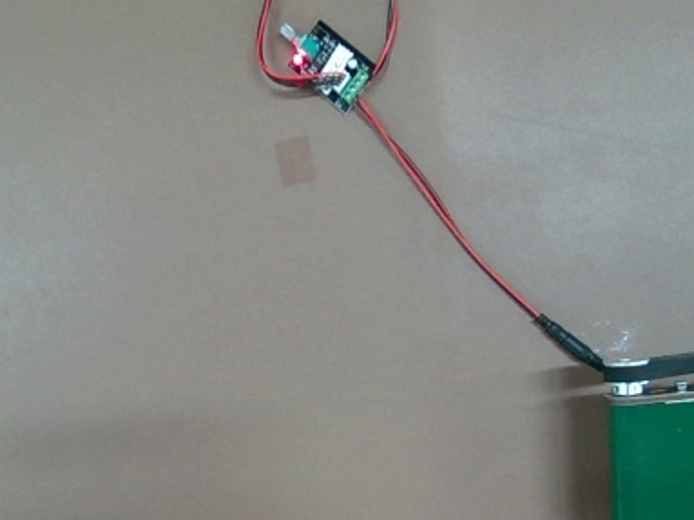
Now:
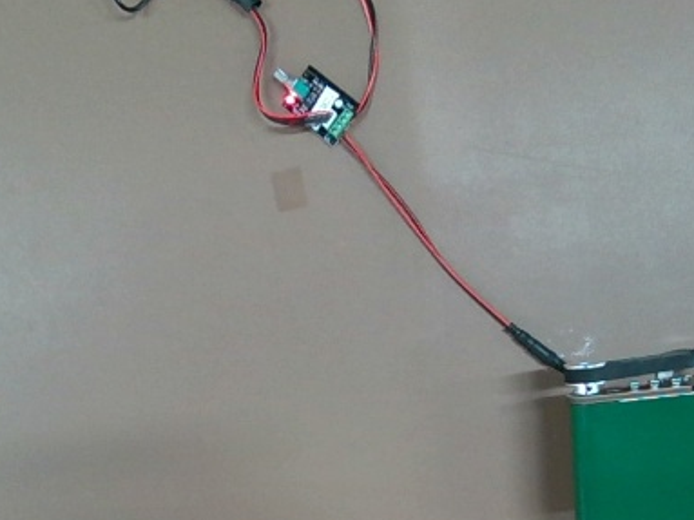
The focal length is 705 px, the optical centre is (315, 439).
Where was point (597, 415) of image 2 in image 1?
[638, 418]
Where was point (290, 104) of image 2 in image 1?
[298, 64]
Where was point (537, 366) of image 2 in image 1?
[569, 362]
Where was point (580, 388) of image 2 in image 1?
[621, 388]
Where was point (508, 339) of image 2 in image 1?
[537, 332]
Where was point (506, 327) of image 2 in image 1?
[535, 318]
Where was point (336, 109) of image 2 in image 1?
[349, 70]
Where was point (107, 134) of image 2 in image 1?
[92, 97]
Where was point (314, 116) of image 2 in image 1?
[324, 78]
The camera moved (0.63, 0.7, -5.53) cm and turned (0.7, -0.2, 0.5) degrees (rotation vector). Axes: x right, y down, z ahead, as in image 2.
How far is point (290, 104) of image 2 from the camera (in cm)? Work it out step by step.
Same point in image 1: (298, 64)
Lens distortion: small
Corrected for the turn = (298, 64) rotated by (-0.7, 0.2, -0.5) degrees = (297, 75)
Shift in y = 75 - 104 = -29 px
Pixels from centre = 75 - 439 = -364 px
Depth = (focal length × move down - pixels from centre × move ahead) / shift = (705 × 0.7 - (-364) × (-5.53)) / (-29) = (493.5 - 2012.92) / (-29) = -1519.42 / (-29) = 52.4 cm
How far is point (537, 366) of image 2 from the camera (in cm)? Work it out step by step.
Same point in image 1: (569, 362)
Lens distortion: small
Corrected for the turn = (569, 362) rotated by (-0.7, 0.2, -0.5) degrees = (571, 368)
Shift in x = 571 - 537 = 34 px
Pixels from centre = 571 - 315 = 256 px
Depth = (focal length × move right - pixels from centre × move ahead) / shift = (705 × 0.63 - 256 × (-5.53)) / 34 = (444.15 - (-1415.68)) / 34 = 1859.83 / 34 = 54.7 cm
